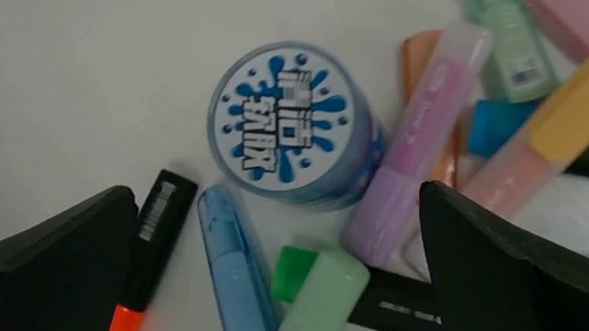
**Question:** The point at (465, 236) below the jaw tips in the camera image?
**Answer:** Yes.

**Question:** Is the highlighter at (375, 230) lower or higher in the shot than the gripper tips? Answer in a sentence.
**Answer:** In the shot, the highlighter at (375, 230) appears lower than the gripper tips.

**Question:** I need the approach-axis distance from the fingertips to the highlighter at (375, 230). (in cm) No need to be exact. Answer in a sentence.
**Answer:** The along-axis distance from the fingertips to the highlighter at (375, 230) works out to 3 cm.

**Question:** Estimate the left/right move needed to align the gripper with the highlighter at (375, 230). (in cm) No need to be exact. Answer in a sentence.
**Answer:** Measured sideways from the fingers, the position of the highlighter at (375, 230) is 4 cm to the right.

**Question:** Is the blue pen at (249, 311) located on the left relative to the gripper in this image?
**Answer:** yes

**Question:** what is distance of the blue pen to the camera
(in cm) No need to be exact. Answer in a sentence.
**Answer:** The blue pen appears at a camera distance of 25 cm.

